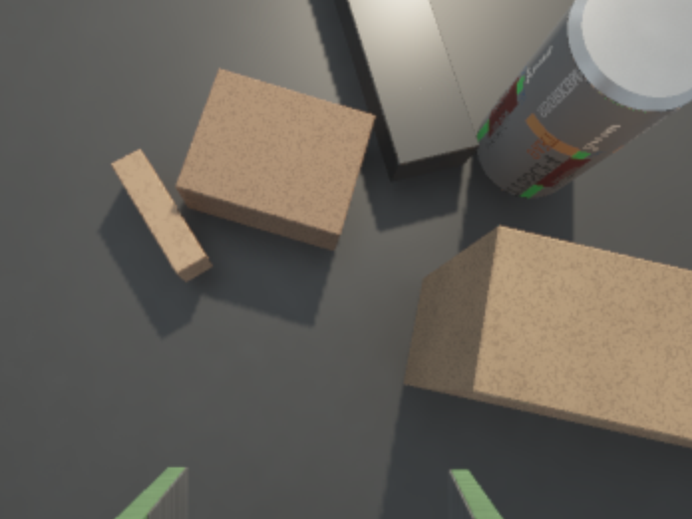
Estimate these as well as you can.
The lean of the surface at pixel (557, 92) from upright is 0 deg.
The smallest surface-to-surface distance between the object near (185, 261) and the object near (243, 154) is 0.2 inches.
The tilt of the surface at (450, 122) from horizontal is 0 deg.
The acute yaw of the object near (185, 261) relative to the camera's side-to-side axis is 57 deg.
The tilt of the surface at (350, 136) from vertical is 90 deg.
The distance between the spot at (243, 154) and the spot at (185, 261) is 2.6 inches.
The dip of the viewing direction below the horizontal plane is 77 deg.
